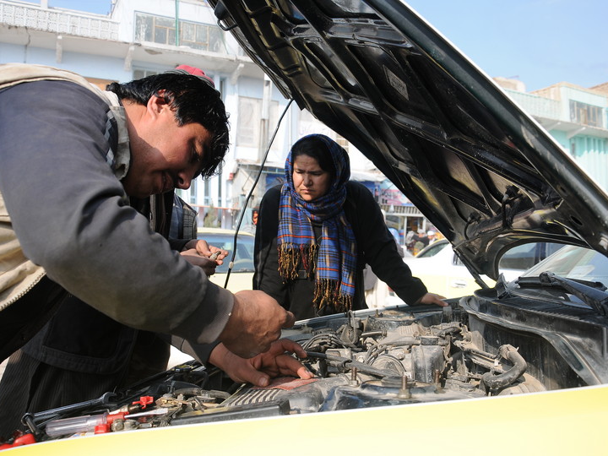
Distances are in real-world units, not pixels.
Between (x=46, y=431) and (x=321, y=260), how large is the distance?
2.10 metres

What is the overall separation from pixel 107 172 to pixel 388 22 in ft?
2.57

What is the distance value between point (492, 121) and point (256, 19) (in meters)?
1.00

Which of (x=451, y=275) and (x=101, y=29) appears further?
(x=101, y=29)

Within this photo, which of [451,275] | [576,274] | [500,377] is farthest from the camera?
[451,275]

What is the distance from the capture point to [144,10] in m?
21.8

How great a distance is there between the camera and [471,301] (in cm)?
225

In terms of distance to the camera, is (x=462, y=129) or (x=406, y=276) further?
(x=406, y=276)

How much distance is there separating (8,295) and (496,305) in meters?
1.66

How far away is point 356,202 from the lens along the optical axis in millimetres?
3496

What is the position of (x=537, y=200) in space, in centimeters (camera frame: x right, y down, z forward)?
(74, -9, 150)

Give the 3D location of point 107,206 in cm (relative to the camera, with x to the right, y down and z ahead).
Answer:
(-42, -5, 103)

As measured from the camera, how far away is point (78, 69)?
67.3 ft

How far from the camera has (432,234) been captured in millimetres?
21435

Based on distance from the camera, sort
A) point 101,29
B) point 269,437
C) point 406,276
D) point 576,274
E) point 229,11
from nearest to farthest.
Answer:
point 269,437 < point 229,11 < point 576,274 < point 406,276 < point 101,29

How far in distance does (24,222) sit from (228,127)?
3.16ft

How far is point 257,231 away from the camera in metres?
3.57

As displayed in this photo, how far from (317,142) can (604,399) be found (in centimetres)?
253

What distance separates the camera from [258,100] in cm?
2203

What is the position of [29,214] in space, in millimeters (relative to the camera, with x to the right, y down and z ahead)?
(-565, -27, 995)

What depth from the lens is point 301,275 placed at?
337 centimetres

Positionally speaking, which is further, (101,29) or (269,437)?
(101,29)

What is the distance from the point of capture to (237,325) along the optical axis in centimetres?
133
